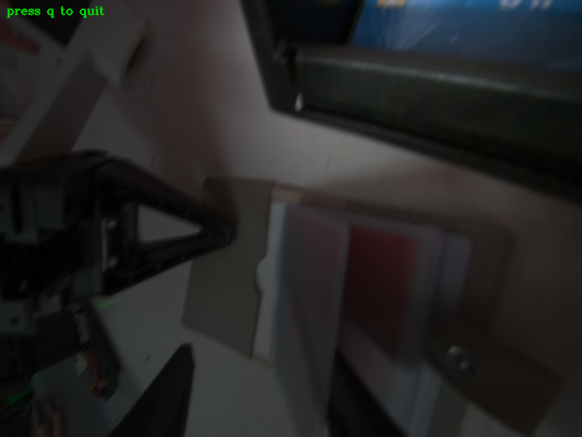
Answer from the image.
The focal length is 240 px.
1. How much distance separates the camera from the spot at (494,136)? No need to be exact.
The spot at (494,136) sits about 0.07 metres away.
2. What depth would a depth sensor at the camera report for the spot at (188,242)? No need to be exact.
Depth: 0.15 metres.
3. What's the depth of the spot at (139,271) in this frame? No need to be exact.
Roughly 0.13 metres from the viewpoint.
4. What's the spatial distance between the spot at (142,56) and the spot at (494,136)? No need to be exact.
Best guess: 0.15 metres.
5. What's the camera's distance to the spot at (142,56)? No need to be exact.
Roughly 0.12 metres from the viewpoint.
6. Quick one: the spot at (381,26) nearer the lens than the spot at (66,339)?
Yep.
